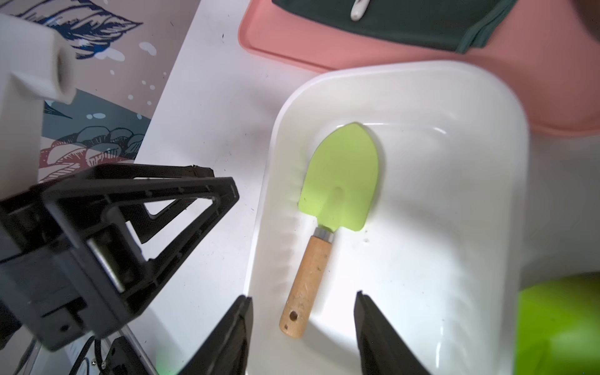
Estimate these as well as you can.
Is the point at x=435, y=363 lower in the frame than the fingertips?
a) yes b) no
a
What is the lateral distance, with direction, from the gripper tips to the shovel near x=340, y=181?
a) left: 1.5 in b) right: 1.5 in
b
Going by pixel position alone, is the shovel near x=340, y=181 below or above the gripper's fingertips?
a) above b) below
a
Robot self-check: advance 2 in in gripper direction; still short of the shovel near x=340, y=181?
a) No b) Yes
b
